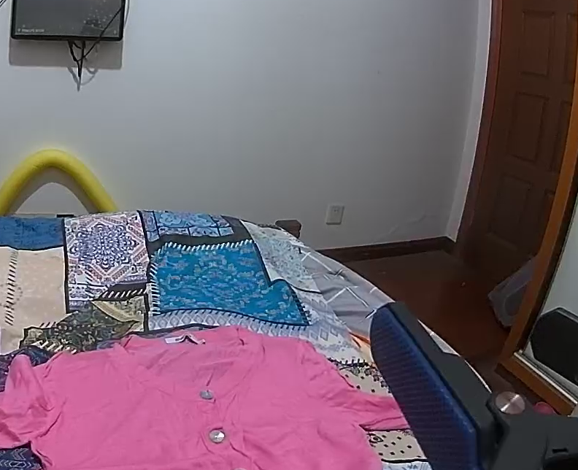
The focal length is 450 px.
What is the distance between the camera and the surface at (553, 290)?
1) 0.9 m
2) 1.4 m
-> 2)
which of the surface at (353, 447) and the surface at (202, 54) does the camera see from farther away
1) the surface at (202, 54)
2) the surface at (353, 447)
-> 1)
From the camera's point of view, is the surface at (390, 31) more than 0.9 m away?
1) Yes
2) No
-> 1)
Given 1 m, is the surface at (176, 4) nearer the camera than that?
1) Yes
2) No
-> 2)
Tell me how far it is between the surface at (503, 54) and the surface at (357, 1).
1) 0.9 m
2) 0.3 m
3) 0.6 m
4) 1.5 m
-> 1)
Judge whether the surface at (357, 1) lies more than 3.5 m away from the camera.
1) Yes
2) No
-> 2)
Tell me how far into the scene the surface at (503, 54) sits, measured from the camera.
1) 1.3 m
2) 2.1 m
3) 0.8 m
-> 2)
